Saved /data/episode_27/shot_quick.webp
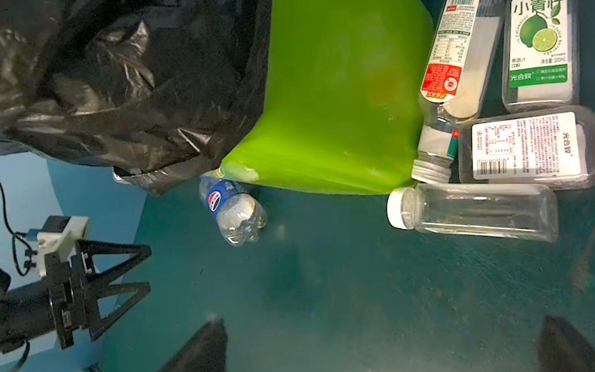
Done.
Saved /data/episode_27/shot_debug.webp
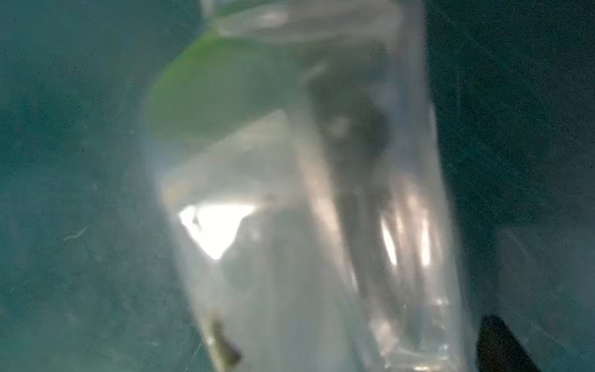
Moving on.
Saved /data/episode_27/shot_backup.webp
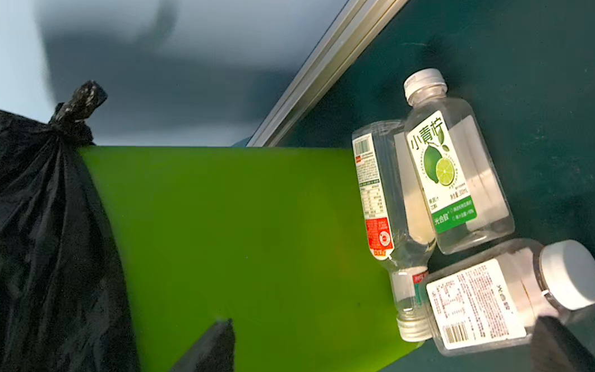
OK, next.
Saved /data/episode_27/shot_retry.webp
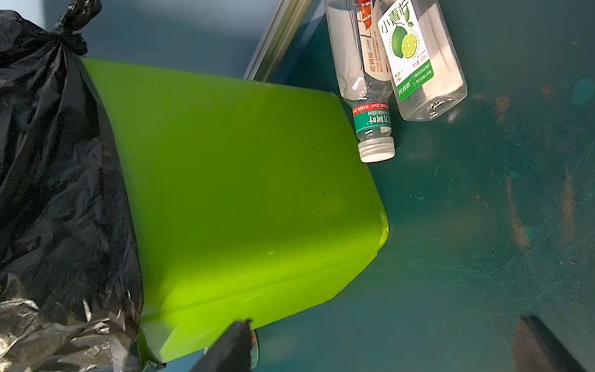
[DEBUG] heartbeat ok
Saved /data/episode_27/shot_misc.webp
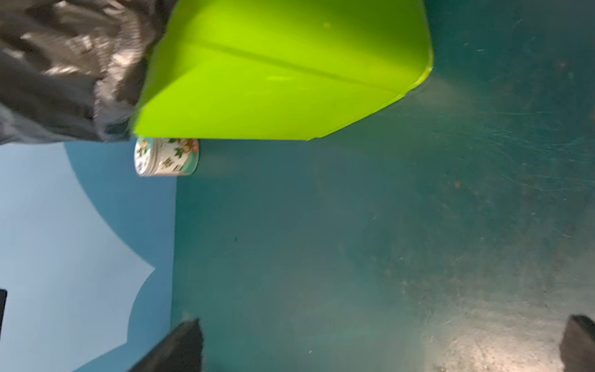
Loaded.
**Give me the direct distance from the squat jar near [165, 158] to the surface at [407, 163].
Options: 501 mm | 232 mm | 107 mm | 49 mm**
501 mm

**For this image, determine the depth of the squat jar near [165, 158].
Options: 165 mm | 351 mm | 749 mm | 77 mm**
749 mm

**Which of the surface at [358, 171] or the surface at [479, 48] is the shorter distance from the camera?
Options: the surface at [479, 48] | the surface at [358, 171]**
the surface at [479, 48]

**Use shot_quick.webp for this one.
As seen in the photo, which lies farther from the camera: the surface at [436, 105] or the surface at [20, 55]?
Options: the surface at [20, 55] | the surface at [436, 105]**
the surface at [436, 105]

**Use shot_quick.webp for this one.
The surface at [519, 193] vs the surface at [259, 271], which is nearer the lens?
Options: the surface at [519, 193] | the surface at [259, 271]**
the surface at [519, 193]

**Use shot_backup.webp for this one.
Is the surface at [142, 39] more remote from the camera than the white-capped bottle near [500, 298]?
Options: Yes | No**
Yes

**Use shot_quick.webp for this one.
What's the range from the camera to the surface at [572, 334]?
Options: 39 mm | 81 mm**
81 mm

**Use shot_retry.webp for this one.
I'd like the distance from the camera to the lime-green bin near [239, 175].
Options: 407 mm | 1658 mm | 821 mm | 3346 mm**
407 mm

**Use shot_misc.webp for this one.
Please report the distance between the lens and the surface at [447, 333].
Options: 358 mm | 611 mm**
358 mm

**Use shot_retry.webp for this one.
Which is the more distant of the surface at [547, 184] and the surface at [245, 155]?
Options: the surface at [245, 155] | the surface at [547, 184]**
the surface at [245, 155]

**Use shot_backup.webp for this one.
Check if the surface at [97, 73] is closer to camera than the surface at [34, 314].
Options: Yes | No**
No

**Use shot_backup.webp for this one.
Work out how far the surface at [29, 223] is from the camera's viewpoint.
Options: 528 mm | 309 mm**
309 mm

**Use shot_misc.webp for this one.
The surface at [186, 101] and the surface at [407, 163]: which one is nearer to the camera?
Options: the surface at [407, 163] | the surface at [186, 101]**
the surface at [186, 101]

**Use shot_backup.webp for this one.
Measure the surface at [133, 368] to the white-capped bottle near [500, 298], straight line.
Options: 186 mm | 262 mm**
262 mm

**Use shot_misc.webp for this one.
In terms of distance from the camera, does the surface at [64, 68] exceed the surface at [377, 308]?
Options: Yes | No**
No

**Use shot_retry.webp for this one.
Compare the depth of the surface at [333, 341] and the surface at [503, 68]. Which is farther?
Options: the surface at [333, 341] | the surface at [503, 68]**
the surface at [333, 341]

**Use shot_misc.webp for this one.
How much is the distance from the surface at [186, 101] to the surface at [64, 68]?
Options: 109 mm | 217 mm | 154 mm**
109 mm

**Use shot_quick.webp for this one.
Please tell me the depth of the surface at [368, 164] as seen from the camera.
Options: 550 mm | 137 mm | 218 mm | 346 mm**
346 mm

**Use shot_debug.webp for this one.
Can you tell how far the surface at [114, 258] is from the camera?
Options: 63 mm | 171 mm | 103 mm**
171 mm

